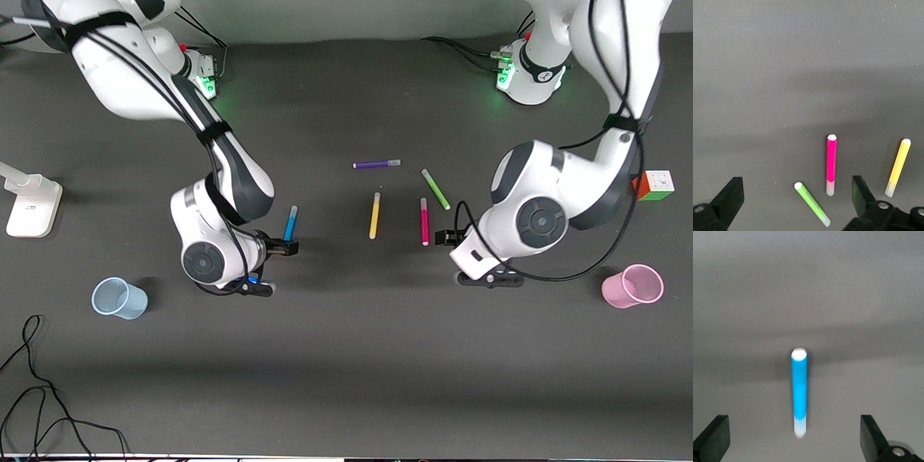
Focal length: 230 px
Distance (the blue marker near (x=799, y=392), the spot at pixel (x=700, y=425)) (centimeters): 15.6
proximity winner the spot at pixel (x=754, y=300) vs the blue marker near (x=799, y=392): spot at pixel (x=754, y=300)
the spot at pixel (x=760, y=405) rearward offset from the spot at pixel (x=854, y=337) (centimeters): 5.7
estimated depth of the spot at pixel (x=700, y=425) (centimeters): 29.9
